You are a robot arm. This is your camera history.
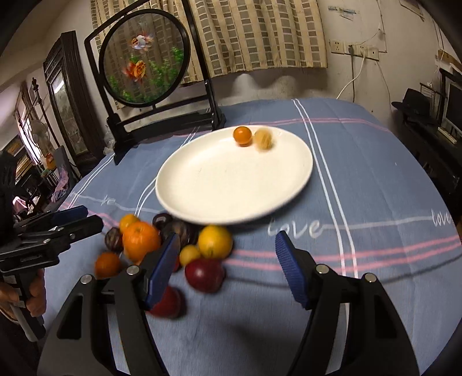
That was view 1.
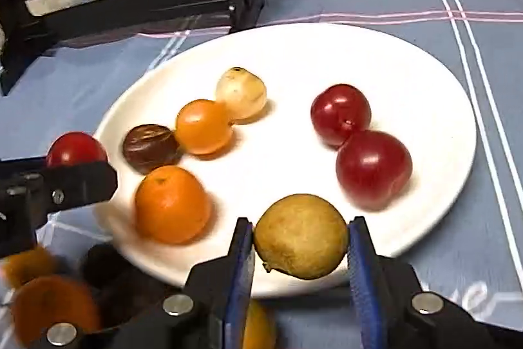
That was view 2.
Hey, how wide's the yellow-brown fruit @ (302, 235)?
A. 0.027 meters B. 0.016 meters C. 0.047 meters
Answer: A
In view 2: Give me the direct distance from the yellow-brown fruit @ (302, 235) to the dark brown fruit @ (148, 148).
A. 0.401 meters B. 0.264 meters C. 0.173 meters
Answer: C
